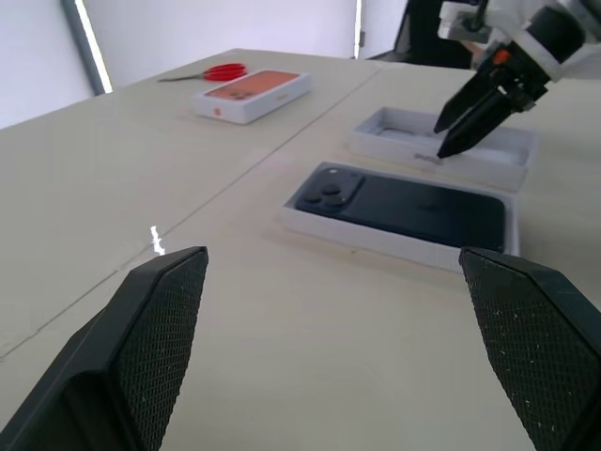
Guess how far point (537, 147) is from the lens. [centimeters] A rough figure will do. 41 cm
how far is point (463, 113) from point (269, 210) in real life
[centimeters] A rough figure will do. 22 cm
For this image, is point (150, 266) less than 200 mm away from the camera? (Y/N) Y
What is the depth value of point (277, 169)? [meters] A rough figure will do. 0.40 m
